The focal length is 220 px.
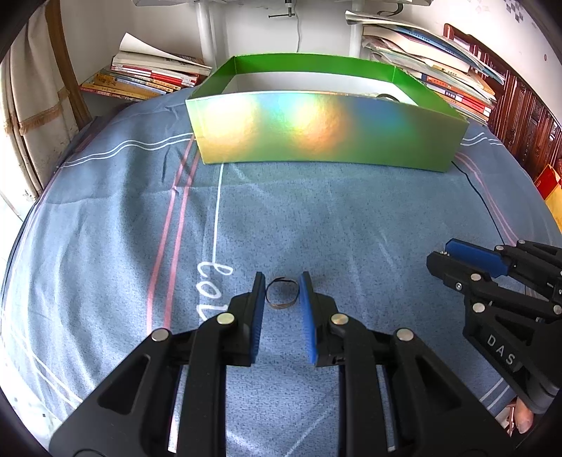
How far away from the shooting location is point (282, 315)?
0.12m

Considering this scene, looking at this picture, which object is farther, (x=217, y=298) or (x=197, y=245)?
(x=197, y=245)

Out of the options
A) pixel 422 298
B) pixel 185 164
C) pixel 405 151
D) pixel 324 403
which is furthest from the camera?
pixel 185 164

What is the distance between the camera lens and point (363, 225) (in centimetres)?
15.8

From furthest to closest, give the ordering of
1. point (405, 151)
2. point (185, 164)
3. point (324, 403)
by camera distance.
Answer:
point (185, 164) → point (405, 151) → point (324, 403)

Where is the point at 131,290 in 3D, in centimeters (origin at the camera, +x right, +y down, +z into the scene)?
(-11.1, 5.0, 12.7)

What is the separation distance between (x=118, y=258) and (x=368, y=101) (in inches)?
9.54

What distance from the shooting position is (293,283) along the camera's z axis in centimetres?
13.3

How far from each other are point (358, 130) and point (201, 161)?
0.16 metres

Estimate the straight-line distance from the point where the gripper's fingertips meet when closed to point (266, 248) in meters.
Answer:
0.03

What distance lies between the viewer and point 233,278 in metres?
0.14

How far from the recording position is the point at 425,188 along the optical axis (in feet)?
0.60

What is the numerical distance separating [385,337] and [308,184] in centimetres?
14.0

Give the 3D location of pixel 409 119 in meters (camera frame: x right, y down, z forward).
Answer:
(0.114, -0.092, 0.151)

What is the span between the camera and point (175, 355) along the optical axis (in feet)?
0.20

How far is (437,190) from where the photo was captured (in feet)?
0.59

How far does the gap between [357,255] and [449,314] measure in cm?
8.7

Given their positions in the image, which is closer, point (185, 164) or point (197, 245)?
point (197, 245)

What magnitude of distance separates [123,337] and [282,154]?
0.665 feet

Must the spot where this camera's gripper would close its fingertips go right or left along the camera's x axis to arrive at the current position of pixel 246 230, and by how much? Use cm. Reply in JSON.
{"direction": "left", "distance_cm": 2.5}

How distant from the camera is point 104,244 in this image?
15.0 cm

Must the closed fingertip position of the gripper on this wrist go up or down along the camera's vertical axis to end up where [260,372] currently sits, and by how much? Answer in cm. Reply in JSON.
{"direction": "down", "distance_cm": 4.9}

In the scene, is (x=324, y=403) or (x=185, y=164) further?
(x=185, y=164)

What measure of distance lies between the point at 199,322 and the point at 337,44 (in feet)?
2.07

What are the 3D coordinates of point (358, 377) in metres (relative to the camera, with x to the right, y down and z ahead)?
(0.022, 0.044, 0.047)

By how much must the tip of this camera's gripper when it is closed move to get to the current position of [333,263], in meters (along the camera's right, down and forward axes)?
(0.036, -0.008, 0.010)

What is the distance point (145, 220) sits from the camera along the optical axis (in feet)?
0.54
